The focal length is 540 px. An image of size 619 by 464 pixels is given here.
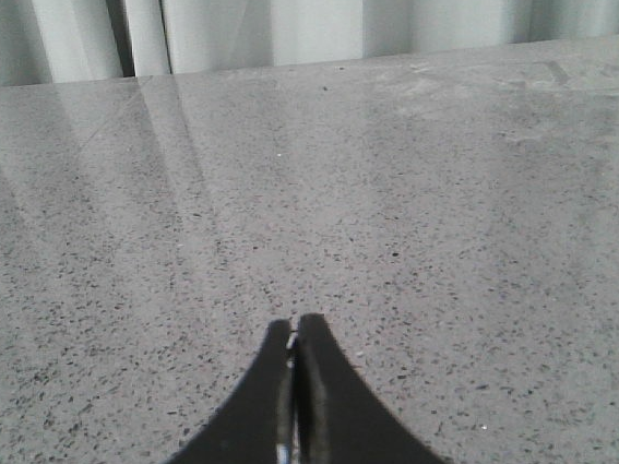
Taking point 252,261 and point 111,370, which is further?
point 252,261

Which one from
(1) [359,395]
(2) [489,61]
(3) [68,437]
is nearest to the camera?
(1) [359,395]

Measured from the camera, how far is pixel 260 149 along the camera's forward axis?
16.30 inches

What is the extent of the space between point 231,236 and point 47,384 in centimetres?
12.1

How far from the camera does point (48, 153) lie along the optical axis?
44.3 cm

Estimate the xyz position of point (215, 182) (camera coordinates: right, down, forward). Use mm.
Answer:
(-65, -34, 367)

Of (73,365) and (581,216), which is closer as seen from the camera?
(73,365)

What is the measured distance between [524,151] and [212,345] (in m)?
0.257

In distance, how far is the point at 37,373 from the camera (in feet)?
0.725

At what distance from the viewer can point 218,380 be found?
0.692 ft

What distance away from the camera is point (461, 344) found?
21.8 centimetres

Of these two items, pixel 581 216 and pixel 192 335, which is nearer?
pixel 192 335

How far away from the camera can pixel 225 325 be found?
238 millimetres

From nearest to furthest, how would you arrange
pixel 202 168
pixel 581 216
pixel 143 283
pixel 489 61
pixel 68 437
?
pixel 68 437
pixel 143 283
pixel 581 216
pixel 202 168
pixel 489 61

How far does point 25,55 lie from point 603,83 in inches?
25.60

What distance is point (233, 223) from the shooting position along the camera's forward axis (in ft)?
1.040

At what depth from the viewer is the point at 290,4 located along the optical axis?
1.985 feet

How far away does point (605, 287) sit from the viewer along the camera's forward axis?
0.242m

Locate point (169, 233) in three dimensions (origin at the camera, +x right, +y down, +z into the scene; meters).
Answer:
(-0.082, 0.001, 0.312)

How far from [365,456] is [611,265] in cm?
23.0

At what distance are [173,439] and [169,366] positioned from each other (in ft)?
0.119

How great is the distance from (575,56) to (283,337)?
1.889 feet

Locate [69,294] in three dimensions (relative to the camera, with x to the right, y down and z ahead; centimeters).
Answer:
(-11.9, 3.1, 26.7)
